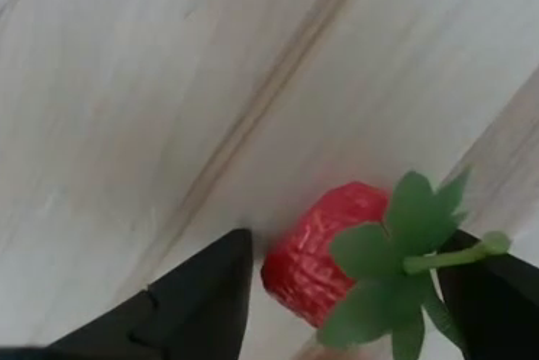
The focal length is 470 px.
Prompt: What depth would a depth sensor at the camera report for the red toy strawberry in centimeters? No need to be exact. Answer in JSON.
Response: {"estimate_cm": 10}

